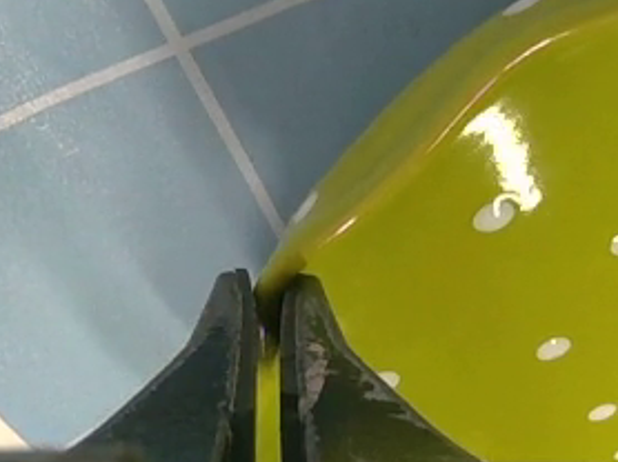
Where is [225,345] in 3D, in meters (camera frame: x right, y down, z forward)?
(-0.010, 0.014, 0.109)

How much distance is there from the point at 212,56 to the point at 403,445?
10.6 cm

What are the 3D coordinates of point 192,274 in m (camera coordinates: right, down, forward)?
(-0.027, 0.010, 0.202)

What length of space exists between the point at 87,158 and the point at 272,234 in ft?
0.145

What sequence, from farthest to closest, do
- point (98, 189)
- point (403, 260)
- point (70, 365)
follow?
point (70, 365) > point (98, 189) > point (403, 260)

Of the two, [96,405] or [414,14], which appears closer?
[414,14]

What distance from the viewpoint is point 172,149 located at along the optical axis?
0.180 meters

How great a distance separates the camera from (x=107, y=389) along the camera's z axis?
225 millimetres

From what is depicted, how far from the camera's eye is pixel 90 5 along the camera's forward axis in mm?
159

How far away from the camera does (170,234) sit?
194mm

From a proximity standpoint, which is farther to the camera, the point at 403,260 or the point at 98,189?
the point at 98,189

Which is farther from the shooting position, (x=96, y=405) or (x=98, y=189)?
(x=96, y=405)

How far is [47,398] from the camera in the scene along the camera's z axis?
22.6 centimetres

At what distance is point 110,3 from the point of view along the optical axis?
159mm

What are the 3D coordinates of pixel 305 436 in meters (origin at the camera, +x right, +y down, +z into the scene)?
(0.000, 0.019, 0.083)

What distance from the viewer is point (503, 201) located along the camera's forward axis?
16.0 cm

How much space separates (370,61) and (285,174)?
0.032 metres

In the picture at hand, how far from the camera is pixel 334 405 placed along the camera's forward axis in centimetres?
9.1

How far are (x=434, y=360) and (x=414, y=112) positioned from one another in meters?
0.068

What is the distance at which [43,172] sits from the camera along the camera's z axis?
0.181 meters

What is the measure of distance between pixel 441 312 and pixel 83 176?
0.261ft

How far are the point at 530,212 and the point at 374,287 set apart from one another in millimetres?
32

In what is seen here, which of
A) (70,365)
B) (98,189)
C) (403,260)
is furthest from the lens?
(70,365)
